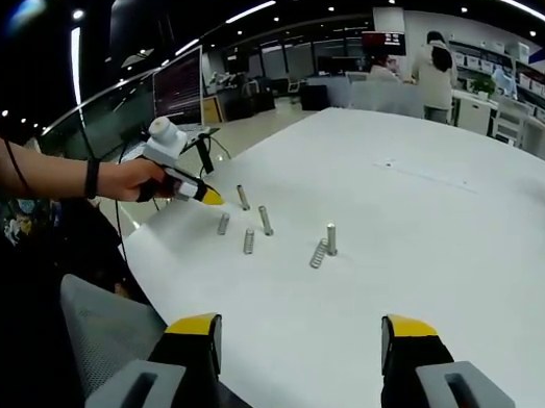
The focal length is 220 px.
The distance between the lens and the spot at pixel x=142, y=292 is three hundred fifty-four millimetres.
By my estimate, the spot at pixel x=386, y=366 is sixty-five millimetres from the camera.
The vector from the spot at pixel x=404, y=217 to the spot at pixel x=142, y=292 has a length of five hundred twenty-seven millimetres.
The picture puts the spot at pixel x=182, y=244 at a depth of four hundred thirty-one millimetres.
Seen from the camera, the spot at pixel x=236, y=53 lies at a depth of four thousand seven hundred seventy-two millimetres.
